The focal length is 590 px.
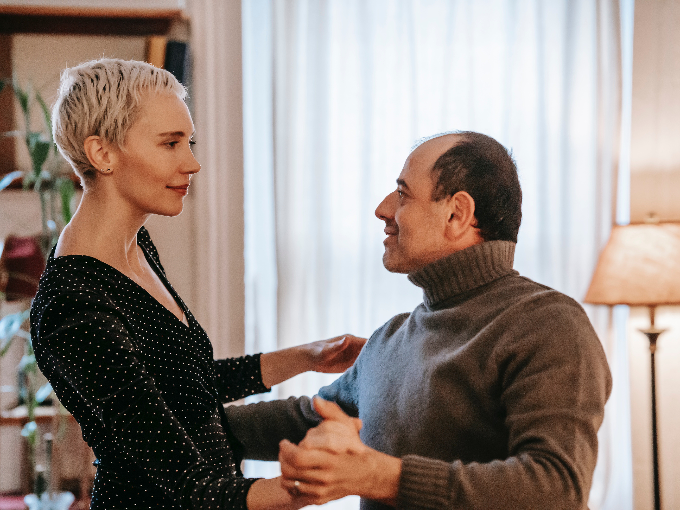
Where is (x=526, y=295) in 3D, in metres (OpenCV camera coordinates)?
(0.32, 0.07, 1.00)

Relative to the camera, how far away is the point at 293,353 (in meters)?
1.48

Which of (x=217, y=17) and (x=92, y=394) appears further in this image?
(x=217, y=17)

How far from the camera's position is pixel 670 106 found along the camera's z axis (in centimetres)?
254

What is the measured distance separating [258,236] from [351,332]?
590 mm

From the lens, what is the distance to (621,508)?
8.51 ft

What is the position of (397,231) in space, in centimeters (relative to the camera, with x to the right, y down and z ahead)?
(12, -5, 122)

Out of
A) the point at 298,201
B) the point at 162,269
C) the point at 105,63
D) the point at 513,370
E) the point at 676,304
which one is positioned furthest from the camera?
the point at 298,201

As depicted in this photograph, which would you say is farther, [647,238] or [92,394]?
[647,238]

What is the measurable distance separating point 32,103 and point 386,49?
4.90 feet

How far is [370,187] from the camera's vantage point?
2564mm

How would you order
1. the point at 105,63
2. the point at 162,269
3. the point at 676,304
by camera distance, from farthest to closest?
the point at 676,304
the point at 162,269
the point at 105,63

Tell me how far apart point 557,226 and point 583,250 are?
6.2 inches

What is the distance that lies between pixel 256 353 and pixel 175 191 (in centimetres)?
81

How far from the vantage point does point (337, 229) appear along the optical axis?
2.60m

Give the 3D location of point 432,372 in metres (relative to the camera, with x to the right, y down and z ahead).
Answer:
(0.16, 0.20, 1.01)

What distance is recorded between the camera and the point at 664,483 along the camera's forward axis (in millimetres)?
2549

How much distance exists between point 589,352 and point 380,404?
15.7 inches

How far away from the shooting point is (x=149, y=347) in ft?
3.48

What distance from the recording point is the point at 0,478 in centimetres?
249

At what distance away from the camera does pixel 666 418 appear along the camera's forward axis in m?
2.56

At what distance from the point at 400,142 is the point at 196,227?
950 millimetres
